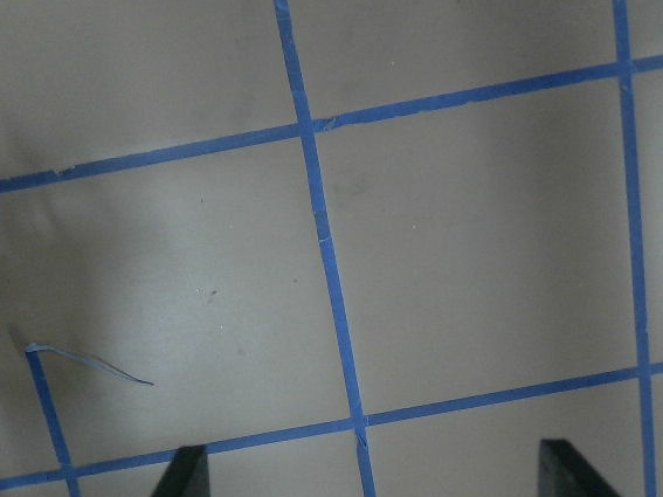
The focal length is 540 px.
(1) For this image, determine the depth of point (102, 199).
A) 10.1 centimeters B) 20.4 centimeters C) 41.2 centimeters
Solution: C)
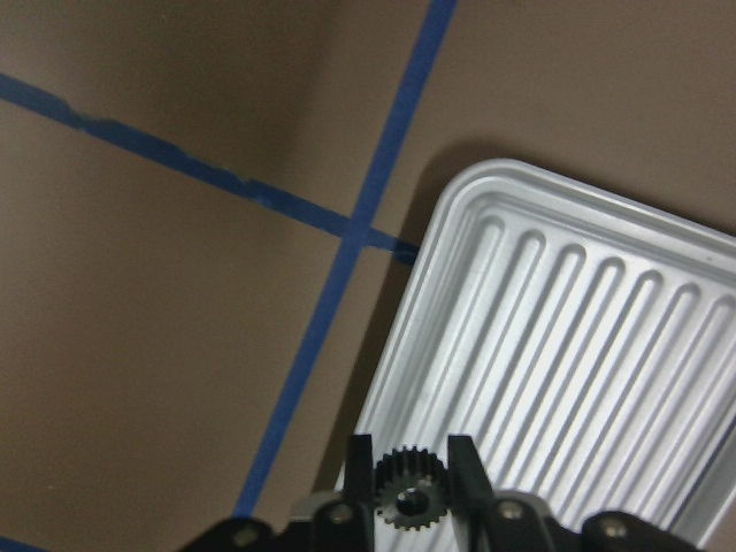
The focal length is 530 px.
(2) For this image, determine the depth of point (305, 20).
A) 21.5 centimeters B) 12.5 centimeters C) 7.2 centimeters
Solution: A)
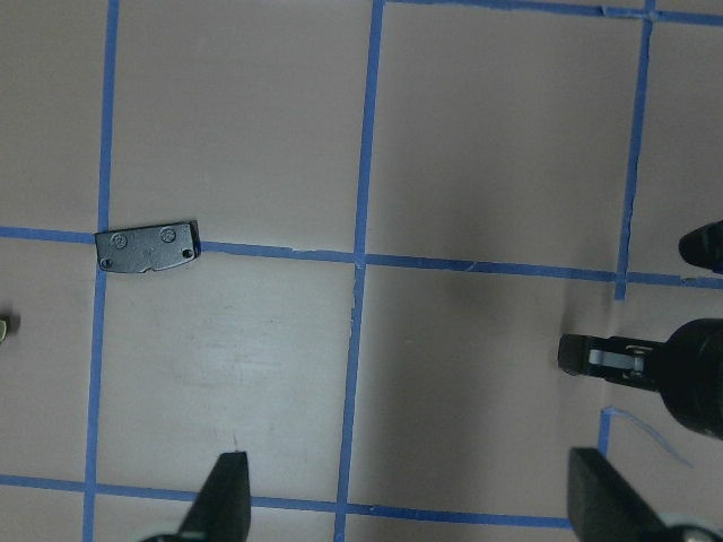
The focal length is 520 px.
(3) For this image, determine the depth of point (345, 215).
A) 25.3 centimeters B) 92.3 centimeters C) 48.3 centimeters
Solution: C)
